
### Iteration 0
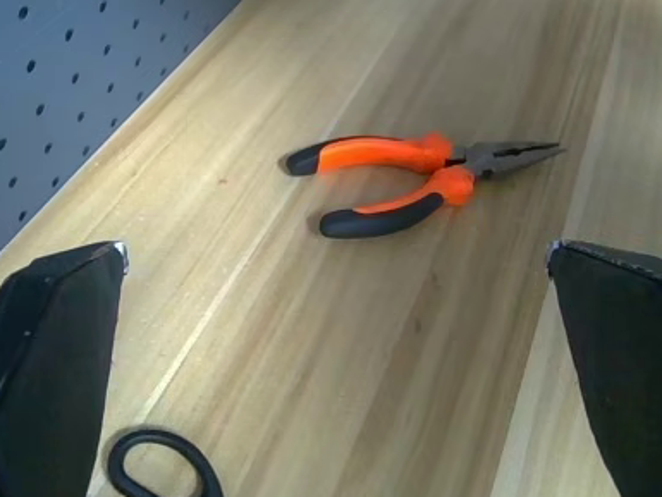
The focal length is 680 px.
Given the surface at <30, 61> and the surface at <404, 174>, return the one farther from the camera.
surface at <404, 174>
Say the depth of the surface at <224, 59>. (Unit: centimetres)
39.9

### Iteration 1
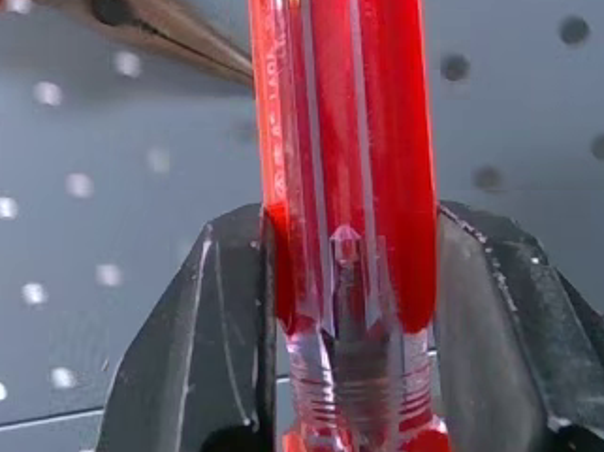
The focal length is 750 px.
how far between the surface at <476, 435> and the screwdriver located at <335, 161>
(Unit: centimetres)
3.7
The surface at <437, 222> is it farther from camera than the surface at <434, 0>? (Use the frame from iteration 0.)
no
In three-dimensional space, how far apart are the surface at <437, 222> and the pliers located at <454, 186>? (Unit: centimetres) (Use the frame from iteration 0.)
2.1
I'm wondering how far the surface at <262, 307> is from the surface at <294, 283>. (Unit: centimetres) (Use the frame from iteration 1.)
2.4
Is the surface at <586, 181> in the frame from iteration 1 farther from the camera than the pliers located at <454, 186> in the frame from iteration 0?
no
